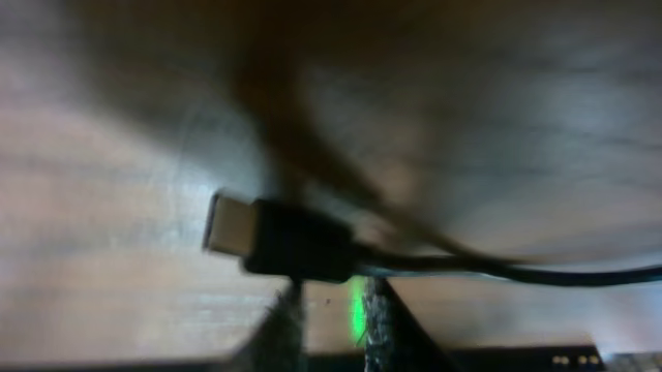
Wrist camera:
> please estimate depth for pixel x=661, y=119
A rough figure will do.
5 centimetres
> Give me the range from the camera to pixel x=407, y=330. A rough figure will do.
6 centimetres
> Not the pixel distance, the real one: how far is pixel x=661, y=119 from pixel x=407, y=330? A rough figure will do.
5 centimetres
